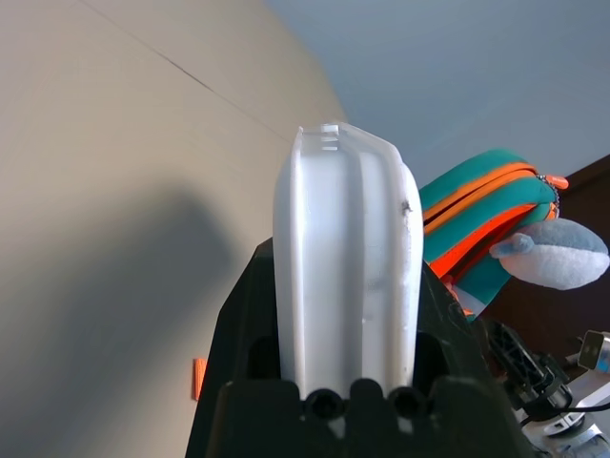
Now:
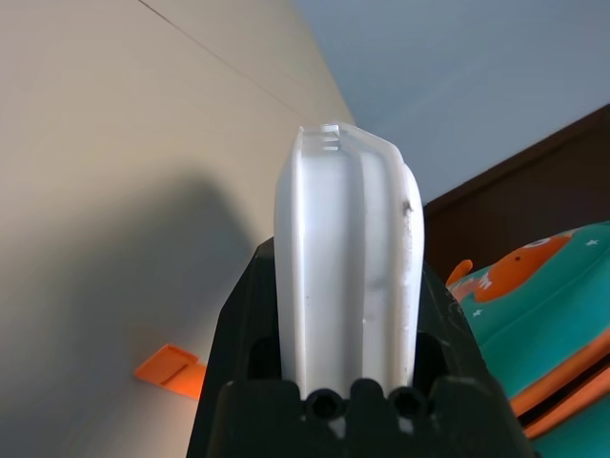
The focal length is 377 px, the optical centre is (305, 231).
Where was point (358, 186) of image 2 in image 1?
moved
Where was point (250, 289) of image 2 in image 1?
on the gripper
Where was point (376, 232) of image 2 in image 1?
moved
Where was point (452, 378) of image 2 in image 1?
on the gripper
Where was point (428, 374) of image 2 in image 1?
on the gripper
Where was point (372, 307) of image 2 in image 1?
moved
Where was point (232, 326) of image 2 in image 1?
on the gripper
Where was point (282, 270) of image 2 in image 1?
on the gripper
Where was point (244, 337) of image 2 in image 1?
on the gripper
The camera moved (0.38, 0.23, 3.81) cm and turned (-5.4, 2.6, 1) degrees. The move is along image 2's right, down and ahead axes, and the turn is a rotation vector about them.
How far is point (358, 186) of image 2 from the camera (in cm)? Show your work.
Match in image 1: it moved, so can't triangulate
Depth by eye: about 7.1 cm
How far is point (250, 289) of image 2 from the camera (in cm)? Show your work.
Match in image 1: it moves with the camera, so can't triangulate
Depth by eye: about 8.6 cm
